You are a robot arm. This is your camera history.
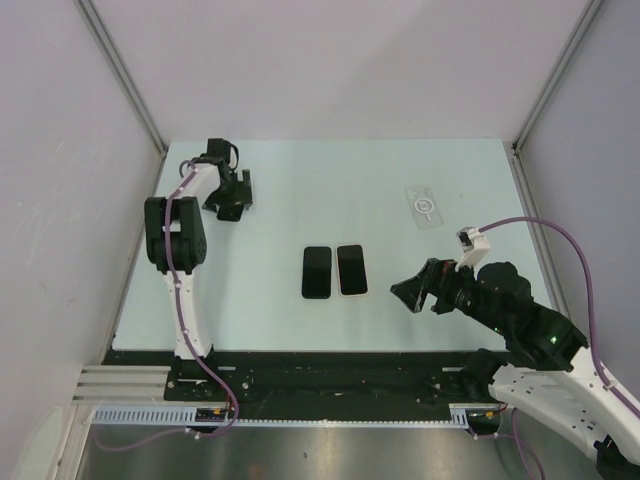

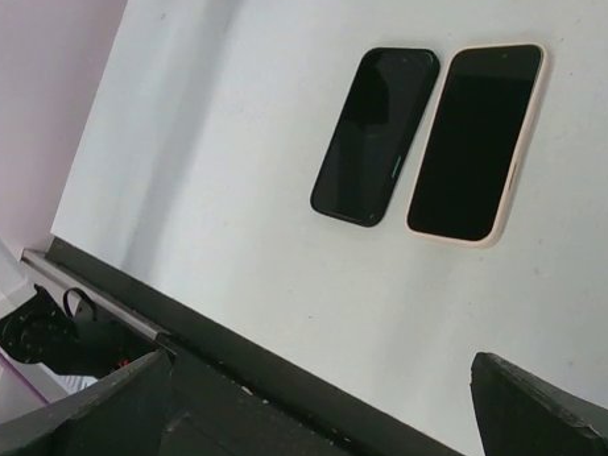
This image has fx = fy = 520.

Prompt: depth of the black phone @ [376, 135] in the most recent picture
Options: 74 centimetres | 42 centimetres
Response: 42 centimetres

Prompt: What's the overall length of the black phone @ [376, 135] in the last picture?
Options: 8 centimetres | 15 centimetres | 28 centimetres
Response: 15 centimetres

